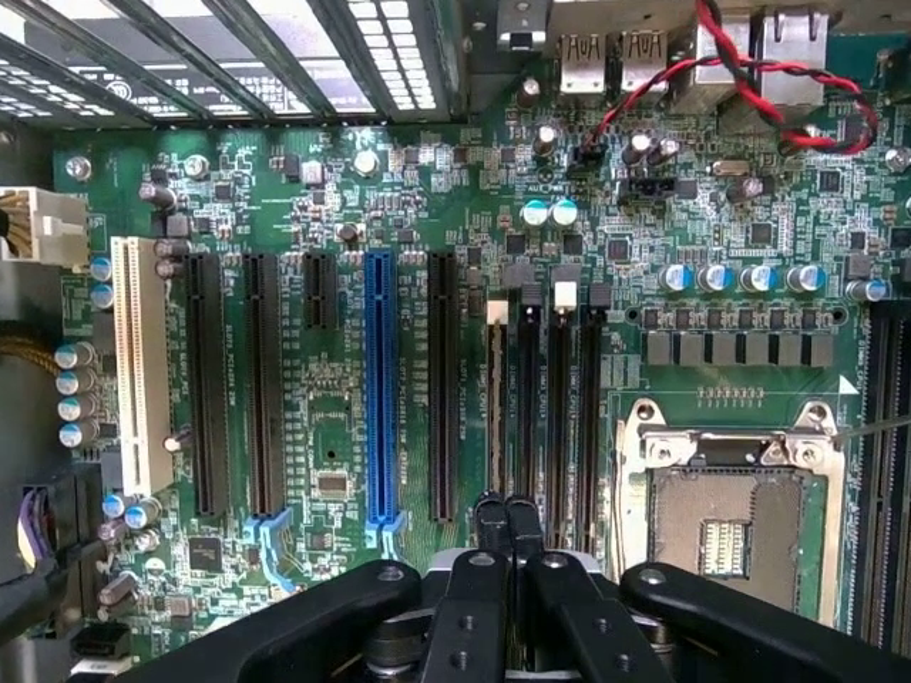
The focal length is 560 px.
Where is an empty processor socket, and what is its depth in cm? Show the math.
Position in the image: (728, 535)
Endpoints: (651, 526), (798, 541)
Apparent span = √((798 - 651)² + (541 - 526)²) = 148 px
True span ≈ 5.0 cm
Depth = focal length · true span / apparent span = 560 · 5.0 / 148 = 18.9 cm
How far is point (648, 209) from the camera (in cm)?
18.3
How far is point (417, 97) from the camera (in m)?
0.162
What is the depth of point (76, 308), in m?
0.195
